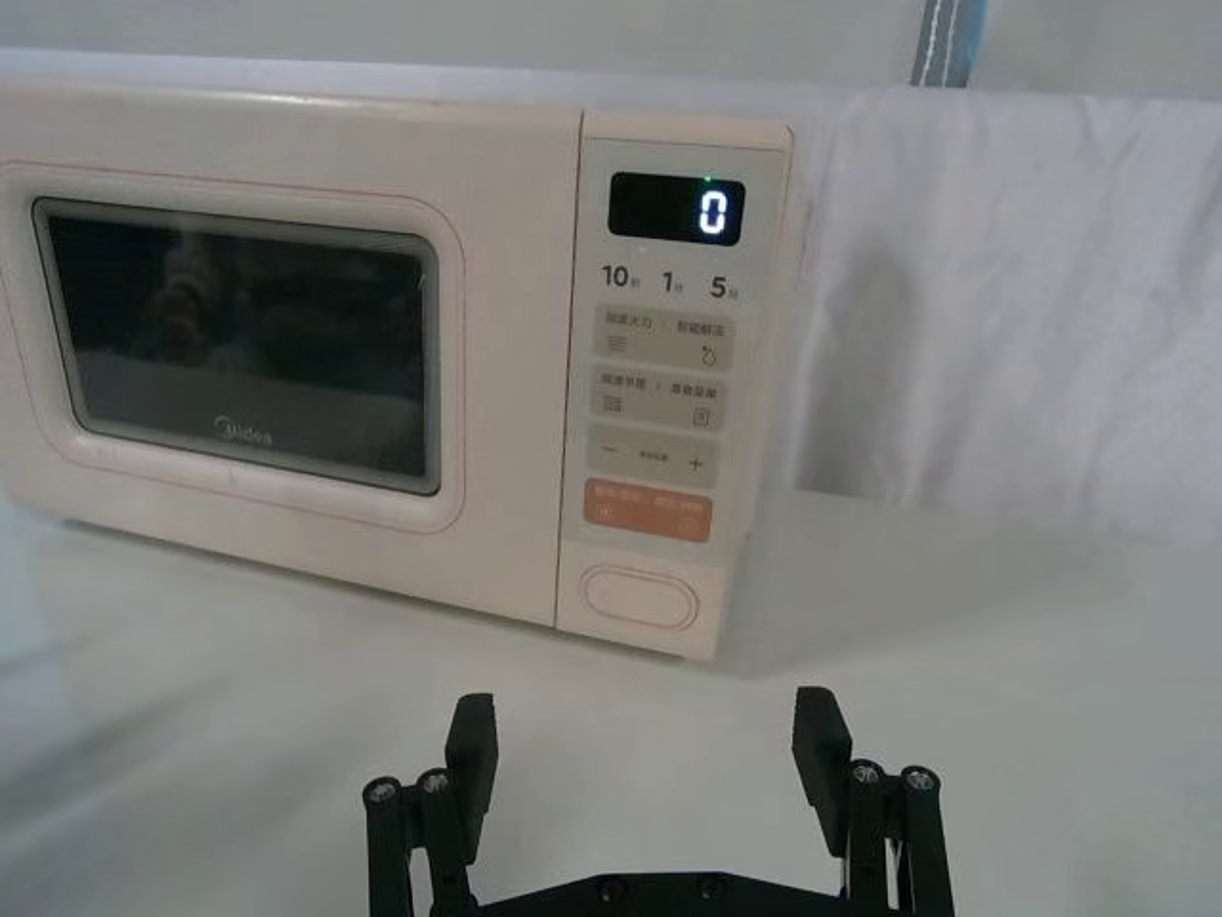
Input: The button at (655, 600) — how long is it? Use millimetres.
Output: about 56mm
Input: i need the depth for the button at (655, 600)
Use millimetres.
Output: about 355mm
